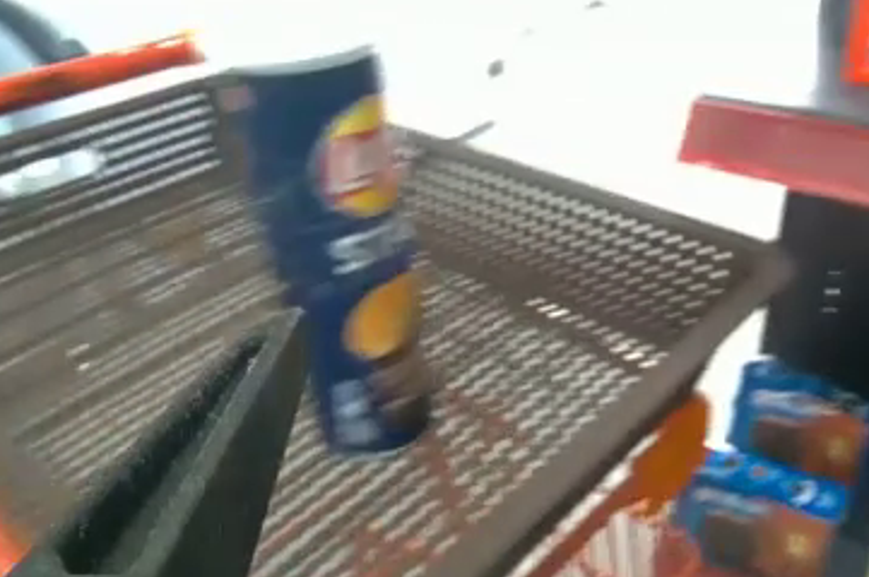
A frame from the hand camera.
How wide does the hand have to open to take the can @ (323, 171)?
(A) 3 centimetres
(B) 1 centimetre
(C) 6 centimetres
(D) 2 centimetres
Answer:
(C) 6 centimetres
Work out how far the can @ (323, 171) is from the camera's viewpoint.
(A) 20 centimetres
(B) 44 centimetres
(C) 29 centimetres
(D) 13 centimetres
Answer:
(C) 29 centimetres
